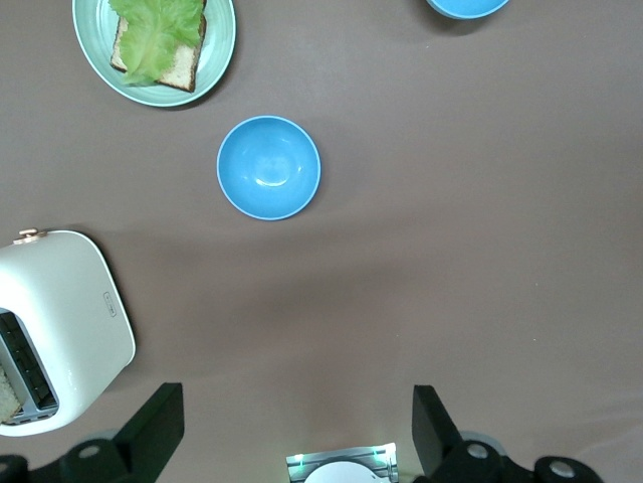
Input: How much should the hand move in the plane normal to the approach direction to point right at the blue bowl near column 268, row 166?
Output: The gripper should go 69 mm left and 140 mm up.
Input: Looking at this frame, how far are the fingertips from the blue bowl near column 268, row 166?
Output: Around 428 mm to the blue bowl near column 268, row 166.
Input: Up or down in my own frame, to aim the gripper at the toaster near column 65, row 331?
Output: For pointing at the toaster near column 65, row 331, the required vertical shift in the gripper's frame is down.
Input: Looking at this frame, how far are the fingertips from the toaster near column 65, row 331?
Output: Around 431 mm to the toaster near column 65, row 331.
